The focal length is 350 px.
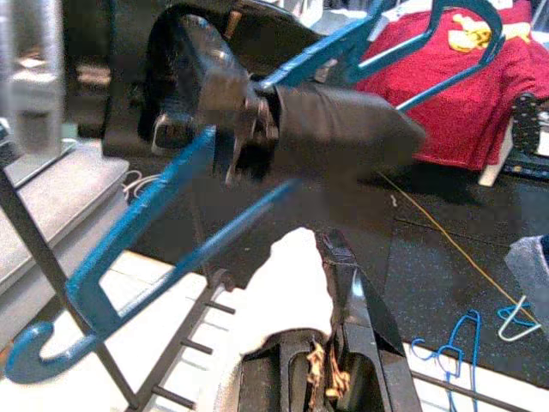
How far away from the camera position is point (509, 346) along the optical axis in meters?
0.906

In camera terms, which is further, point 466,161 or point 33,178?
point 466,161

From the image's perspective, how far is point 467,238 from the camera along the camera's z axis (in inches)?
46.73

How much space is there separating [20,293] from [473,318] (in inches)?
44.04

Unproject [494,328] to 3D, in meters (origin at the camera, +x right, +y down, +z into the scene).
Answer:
(0.598, 0.344, 0.943)

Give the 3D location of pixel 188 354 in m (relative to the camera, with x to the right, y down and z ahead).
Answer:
(-0.219, 0.387, 0.877)

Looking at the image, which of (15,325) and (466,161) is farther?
(466,161)

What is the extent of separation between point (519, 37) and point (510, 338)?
3.118 ft

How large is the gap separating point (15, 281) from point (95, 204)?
232mm

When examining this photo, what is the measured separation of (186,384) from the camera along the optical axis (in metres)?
0.829

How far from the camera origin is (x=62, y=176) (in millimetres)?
832

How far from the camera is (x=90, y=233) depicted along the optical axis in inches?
34.62

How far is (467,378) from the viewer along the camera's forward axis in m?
0.850

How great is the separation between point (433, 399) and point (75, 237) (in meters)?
0.935

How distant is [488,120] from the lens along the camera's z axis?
1.091m

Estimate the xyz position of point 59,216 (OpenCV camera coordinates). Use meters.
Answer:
(-0.478, 0.032, 0.767)

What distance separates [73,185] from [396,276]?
0.923 meters

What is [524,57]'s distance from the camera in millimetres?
1092

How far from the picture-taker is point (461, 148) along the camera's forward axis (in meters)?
1.153

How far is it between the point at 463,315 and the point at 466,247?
0.270 meters
